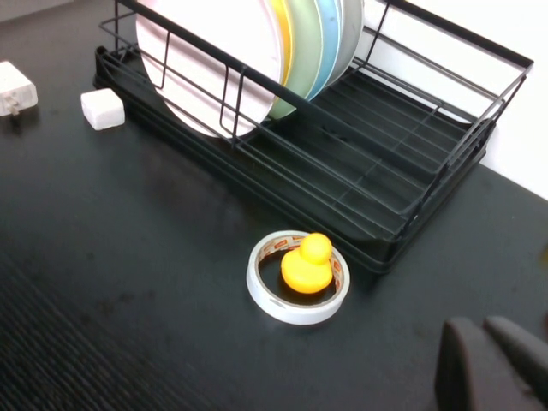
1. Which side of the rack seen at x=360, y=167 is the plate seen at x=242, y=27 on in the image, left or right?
left
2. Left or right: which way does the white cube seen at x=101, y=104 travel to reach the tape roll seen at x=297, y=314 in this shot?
right
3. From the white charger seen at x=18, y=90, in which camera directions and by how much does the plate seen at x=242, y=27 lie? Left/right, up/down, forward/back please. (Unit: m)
right by 0.235 meters, up by 0.054 meters and back by 0.033 meters
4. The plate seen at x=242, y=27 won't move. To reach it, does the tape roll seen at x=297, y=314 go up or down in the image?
up
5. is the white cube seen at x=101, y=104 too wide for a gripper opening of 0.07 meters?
nope
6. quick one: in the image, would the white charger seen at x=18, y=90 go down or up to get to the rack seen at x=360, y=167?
down
